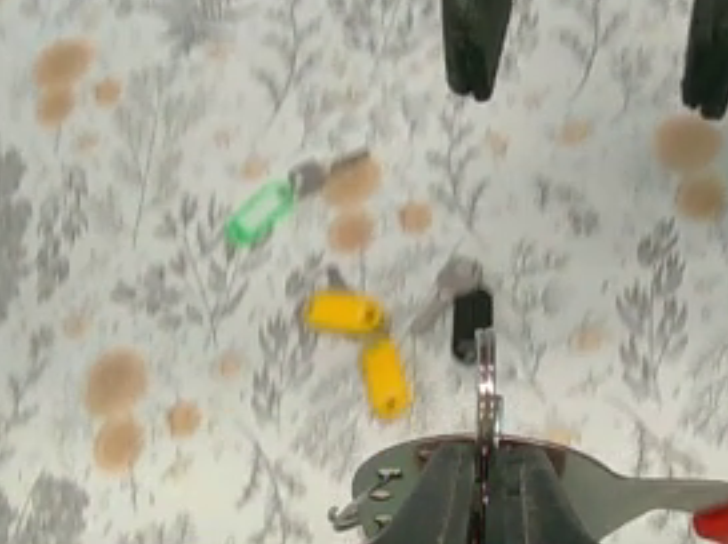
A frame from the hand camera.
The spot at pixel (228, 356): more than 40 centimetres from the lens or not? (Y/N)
Y.
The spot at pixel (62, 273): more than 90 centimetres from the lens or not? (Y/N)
N.
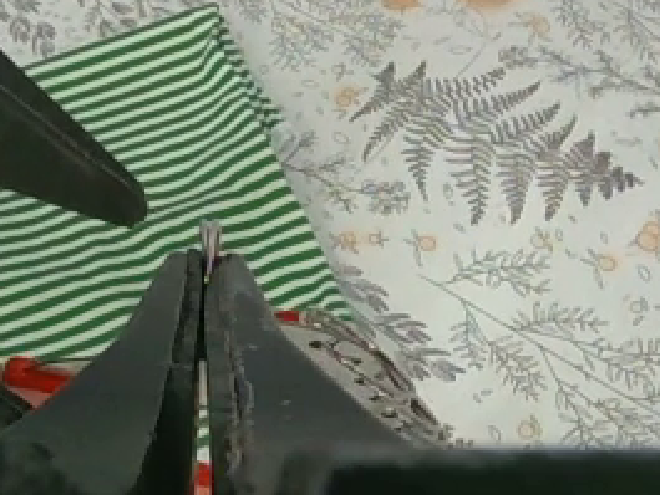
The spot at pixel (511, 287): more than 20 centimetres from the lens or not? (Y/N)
Y.
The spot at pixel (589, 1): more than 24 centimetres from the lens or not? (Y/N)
Y.
